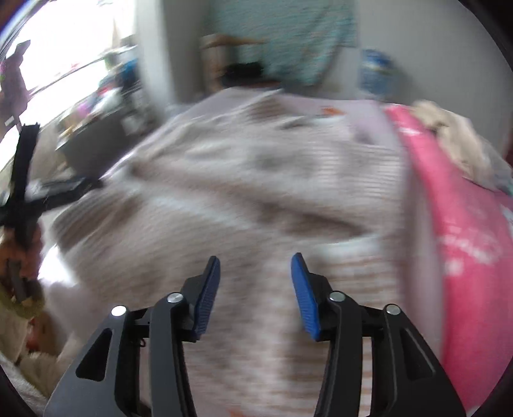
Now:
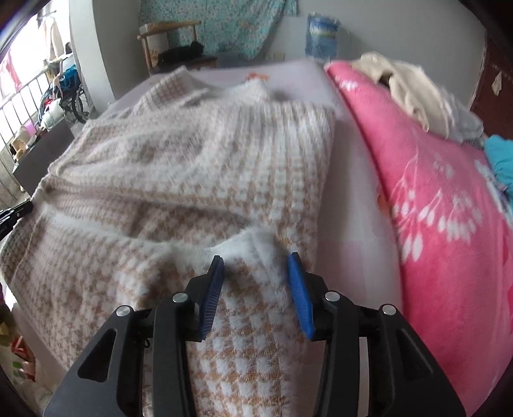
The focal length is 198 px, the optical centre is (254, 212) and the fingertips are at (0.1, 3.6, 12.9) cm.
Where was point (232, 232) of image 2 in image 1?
[350, 238]
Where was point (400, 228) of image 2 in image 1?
[447, 252]
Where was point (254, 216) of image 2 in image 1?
[371, 228]
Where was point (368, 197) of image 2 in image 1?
[429, 226]
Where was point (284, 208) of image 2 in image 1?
[389, 226]
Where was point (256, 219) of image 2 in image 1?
[373, 231]
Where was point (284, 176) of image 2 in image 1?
[386, 203]
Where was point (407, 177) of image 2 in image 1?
[454, 215]
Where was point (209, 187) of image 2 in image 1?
[334, 202]
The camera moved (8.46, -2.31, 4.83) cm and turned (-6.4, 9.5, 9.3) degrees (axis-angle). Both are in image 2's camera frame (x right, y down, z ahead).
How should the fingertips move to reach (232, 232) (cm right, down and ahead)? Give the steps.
Match in image 1: (350, 238)
Lens distortion: too large to triangulate
Depth ≈ 14.8 cm
Right of the camera = (x − centre x) × depth / focal length = (232 − 254) × 14.8 / 198 = -1.6 cm
Down from the camera = (y − centre y) × depth / focal length = (232 − 212) × 14.8 / 198 = 1.5 cm
From the fingertips = (right, down, depth) − fingertips = (-1.6, 1.5, 14.8) − (0.1, 3.6, 12.9) = (-1.7, -2.1, 1.9) cm
If I closed now, would that point be between the fingertips? no
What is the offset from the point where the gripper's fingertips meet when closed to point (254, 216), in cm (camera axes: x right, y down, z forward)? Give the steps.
Match in image 1: (371, 228)
Lens distortion: too large to triangulate
Depth ≈ 13.7 cm
Right of the camera = (x − centre x) × depth / focal length = (254 − 254) × 13.7 / 198 = 0.0 cm
Down from the camera = (y − centre y) × depth / focal length = (216 − 212) × 13.7 / 198 = 0.3 cm
From the fingertips = (right, down, depth) − fingertips = (0.0, 0.3, 13.7) − (0.1, 3.6, 12.9) = (-0.1, -3.3, 0.8) cm
If I closed now, would that point be between the fingertips? no
